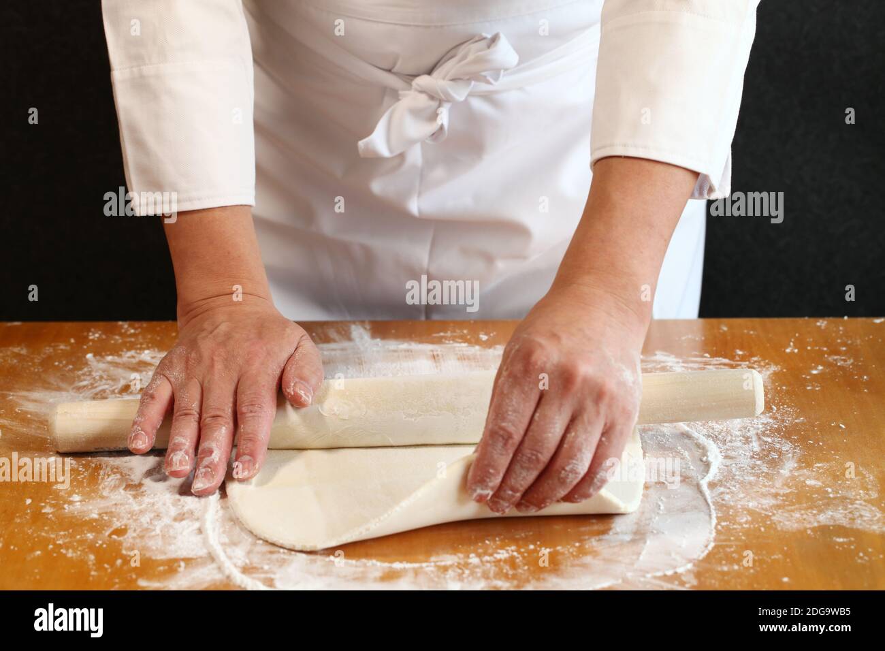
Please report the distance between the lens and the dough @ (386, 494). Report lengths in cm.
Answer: 96.2
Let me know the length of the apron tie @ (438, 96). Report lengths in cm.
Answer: 16.5
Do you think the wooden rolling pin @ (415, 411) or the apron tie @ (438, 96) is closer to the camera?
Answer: wooden rolling pin
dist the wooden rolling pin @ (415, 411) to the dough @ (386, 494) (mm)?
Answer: 93
